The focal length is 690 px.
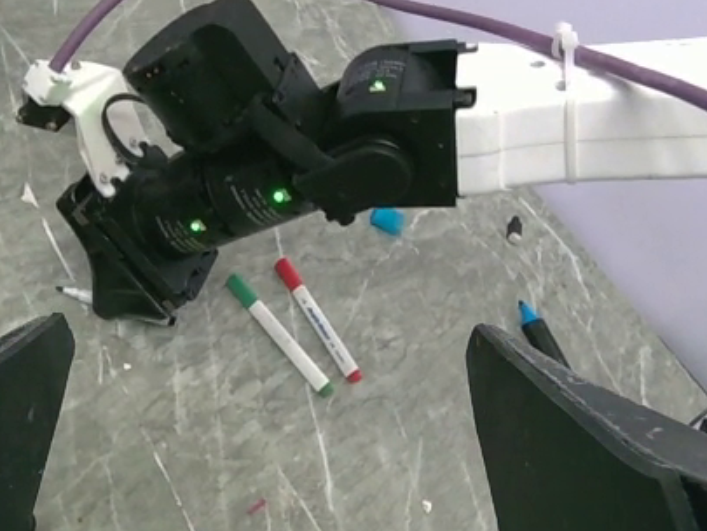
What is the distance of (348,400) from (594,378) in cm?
29.6

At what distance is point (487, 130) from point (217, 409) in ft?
0.93

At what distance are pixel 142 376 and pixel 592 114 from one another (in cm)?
33.2

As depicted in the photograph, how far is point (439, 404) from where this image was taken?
0.58 meters

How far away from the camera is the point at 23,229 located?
0.49 meters

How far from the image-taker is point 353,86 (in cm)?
33.1

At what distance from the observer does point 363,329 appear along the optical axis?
0.59 m

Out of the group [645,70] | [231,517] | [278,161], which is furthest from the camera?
[231,517]

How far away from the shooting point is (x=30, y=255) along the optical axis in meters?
0.48

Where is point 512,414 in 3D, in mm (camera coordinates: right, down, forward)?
(27, 26, 121)

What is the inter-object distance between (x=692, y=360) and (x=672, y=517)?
85.8 centimetres

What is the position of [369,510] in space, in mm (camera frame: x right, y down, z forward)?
(10, 175, 492)

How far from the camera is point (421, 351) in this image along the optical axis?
2.008ft

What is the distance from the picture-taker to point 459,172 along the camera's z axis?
32.4 centimetres

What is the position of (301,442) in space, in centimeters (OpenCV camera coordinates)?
(-3.9, 12.9, 49.8)

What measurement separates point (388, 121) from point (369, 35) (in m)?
0.66

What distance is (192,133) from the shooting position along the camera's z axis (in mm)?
335

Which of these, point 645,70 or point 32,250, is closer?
point 645,70

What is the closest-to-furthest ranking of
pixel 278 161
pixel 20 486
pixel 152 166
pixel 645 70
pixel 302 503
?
pixel 20 486, pixel 645 70, pixel 278 161, pixel 152 166, pixel 302 503

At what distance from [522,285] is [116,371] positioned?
44.8 cm

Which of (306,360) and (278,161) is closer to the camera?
(278,161)

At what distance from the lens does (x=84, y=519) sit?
394 millimetres

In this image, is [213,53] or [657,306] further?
[657,306]
